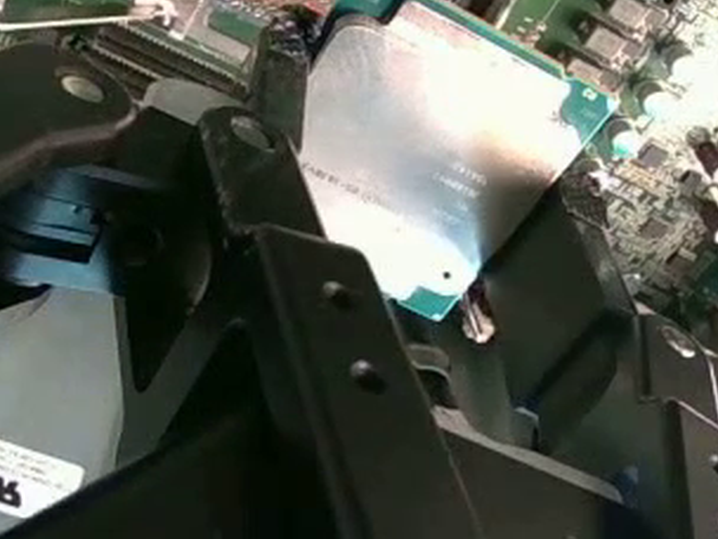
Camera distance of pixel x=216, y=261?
10.0 cm, roughly.

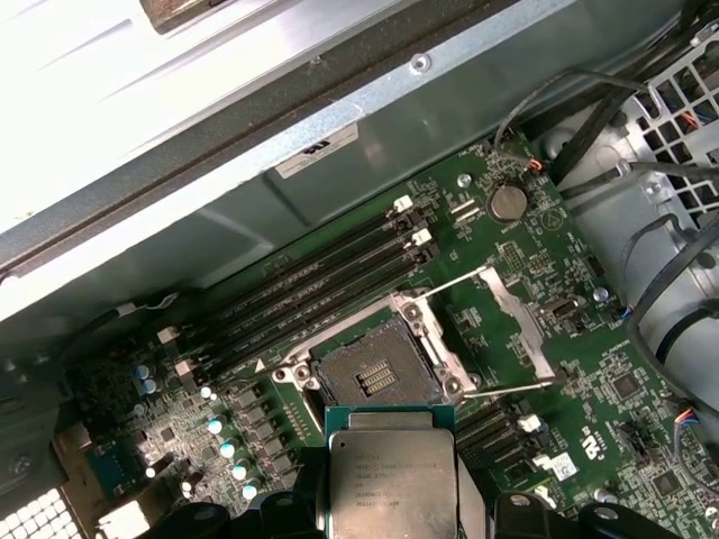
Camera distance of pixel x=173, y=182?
11.0 cm, roughly.

